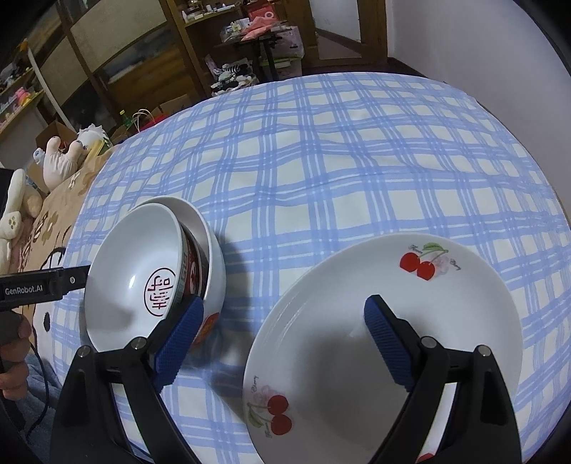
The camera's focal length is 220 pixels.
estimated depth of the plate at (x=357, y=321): 12.6 cm
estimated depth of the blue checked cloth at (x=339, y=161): 19.1 cm
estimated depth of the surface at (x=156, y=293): 14.7 cm
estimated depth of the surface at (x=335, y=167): 18.8 cm
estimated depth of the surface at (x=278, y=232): 17.7 cm
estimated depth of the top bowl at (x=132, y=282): 15.2 cm
